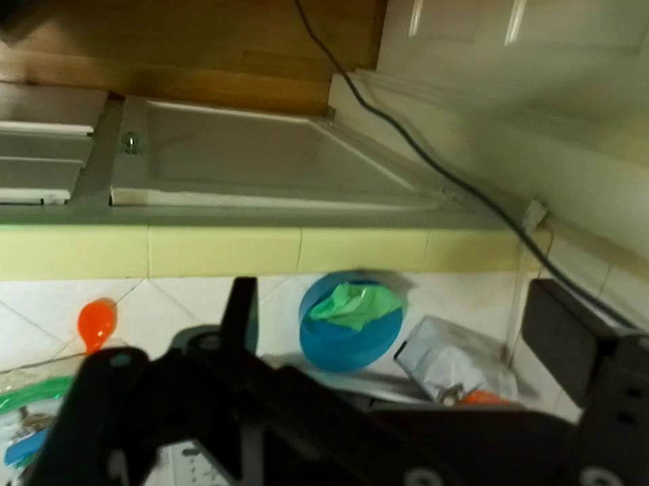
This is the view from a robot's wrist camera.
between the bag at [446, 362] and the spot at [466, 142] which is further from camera The spot at [466, 142].
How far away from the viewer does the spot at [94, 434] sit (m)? 0.084 metres.
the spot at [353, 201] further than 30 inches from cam No.
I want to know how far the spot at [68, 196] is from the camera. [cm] 51.8 centimetres.
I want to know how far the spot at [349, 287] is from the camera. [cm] 53.8 centimetres.
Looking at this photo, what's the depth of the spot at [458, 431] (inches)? 3.6 inches.
